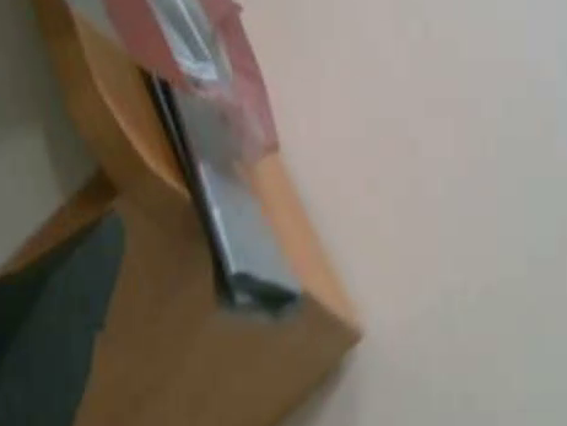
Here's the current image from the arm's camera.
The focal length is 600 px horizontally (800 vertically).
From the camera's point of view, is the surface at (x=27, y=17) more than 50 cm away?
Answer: No
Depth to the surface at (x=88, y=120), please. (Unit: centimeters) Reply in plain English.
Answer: In camera coordinates, the surface at (x=88, y=120) has a depth of 19.0 cm.
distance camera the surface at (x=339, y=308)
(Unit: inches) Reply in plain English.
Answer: The camera sees the surface at (x=339, y=308) at a depth of 17.4 in.
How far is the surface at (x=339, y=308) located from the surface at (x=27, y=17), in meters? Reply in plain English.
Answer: The Euclidean distance from the surface at (x=339, y=308) to the surface at (x=27, y=17) measures 0.274 m.
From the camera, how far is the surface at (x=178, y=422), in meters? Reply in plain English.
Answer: Relative to the camera, the surface at (x=178, y=422) sits at a depth of 0.371 m.
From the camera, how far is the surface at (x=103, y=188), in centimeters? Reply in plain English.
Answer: From the viewpoint of this photo, the surface at (x=103, y=188) is 20.9 cm away.
